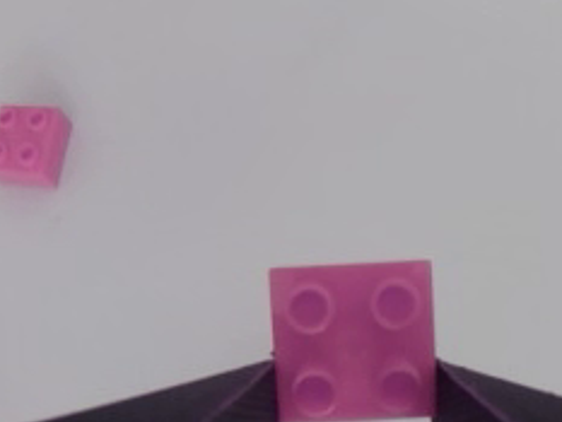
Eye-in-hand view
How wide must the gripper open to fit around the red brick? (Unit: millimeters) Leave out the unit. 29
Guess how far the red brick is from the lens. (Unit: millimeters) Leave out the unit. 97
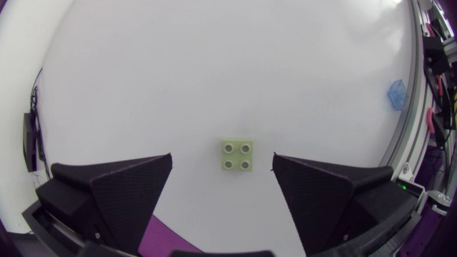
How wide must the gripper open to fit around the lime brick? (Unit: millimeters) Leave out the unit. 30
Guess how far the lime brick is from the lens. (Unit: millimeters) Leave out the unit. 152
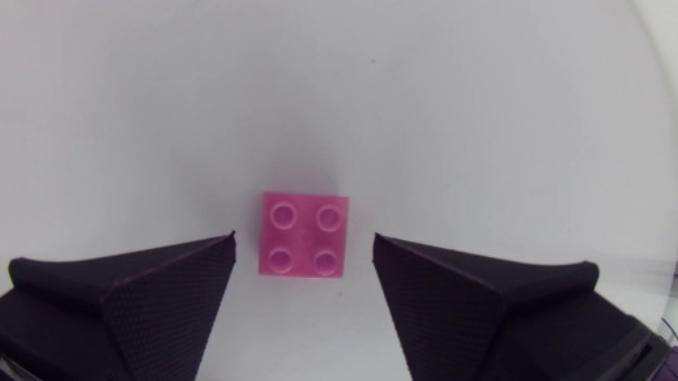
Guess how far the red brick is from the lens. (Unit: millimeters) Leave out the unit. 103
